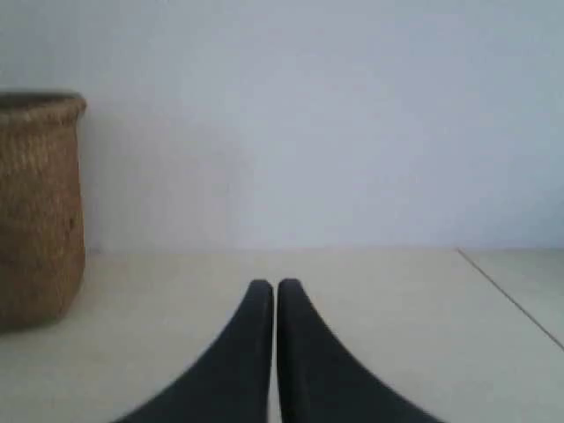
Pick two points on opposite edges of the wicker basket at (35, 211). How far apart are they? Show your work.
Actual size ≈ 29.4 cm
Opposite edges: (43, 92), (43, 324)
Size in pixels = 324 - 92 = 232 px
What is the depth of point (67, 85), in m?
0.576
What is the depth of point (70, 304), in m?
0.541
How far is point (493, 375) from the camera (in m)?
0.439
